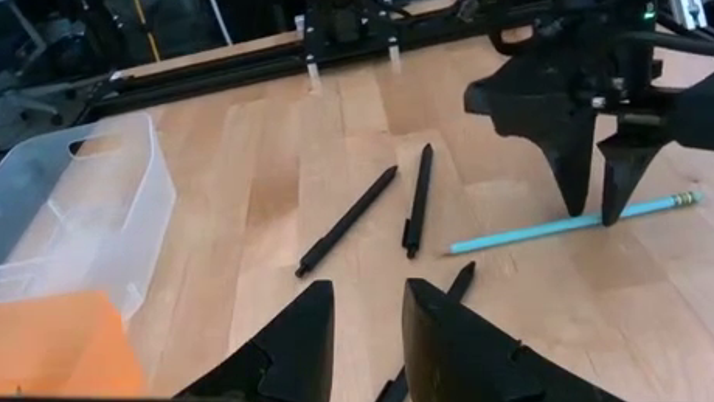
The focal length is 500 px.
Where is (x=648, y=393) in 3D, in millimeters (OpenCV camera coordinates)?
(147, 98, 261)

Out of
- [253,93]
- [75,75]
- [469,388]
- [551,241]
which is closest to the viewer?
[469,388]

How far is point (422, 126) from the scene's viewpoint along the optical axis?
50.3 centimetres

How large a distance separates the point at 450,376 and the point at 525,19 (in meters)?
0.653

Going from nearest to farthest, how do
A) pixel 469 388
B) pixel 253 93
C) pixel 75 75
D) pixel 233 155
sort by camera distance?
1. pixel 469 388
2. pixel 233 155
3. pixel 253 93
4. pixel 75 75

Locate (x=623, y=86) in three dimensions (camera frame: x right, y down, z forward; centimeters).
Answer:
(15.3, -6.6, 30.0)

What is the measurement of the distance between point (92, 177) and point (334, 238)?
283mm

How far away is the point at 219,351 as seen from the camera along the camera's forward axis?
1.062ft

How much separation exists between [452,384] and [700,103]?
263mm

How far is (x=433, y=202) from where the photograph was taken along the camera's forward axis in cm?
40.9

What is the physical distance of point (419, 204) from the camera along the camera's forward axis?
39.9cm

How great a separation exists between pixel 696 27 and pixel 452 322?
2.053 feet

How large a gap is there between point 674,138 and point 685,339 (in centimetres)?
10.9

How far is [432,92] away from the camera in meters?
0.555

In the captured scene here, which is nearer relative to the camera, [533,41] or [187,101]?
[533,41]

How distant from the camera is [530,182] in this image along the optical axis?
0.408 m

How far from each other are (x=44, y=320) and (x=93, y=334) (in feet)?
0.111

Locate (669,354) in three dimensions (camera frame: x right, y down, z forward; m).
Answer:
(0.167, 0.082, 0.276)

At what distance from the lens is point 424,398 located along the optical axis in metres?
0.088

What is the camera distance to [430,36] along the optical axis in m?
0.648

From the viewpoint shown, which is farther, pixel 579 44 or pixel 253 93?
pixel 253 93

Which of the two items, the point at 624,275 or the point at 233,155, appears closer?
the point at 624,275

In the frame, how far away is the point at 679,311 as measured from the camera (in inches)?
11.64
